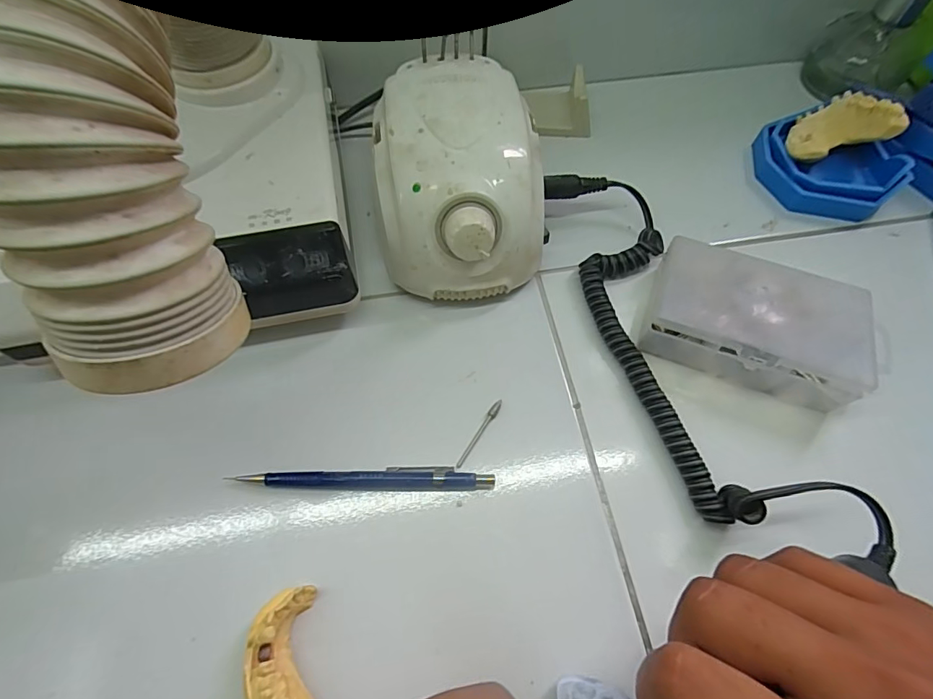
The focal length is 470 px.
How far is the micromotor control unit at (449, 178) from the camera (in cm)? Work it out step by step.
Opposite edges: (461, 55), (461, 301)
Physical size across the view ≈ 15.7 cm
Size in pixels = 301 - 55 = 246 px
Depth = focal length · physical size / size in pixels = 470 · 15.7 / 246 = 30.0 cm
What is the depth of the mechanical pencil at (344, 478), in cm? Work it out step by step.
Opposite edges: (226, 478), (495, 478)
Physical size across the view ≈ 14.5 cm
Size in pixels = 495 - 226 = 269 px
Depth = focal length · physical size / size in pixels = 470 · 14.5 / 269 = 25.3 cm
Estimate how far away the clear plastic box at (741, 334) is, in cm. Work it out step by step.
Opposite edges: (646, 295), (877, 363)
Physical size across the view ≈ 14.3 cm
Size in pixels = √((877 - 646)² + (363 - 295)²) = 241 px
Depth = focal length · physical size / size in pixels = 470 · 14.3 / 241 = 27.9 cm
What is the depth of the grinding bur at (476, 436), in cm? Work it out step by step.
Opposite edges: (501, 400), (454, 469)
Physical size across the view ≈ 4.8 cm
Size in pixels = √((501 - 454)² + (469 - 400)²) = 83 px
Depth = focal length · physical size / size in pixels = 470 · 4.8 / 83 = 27.2 cm
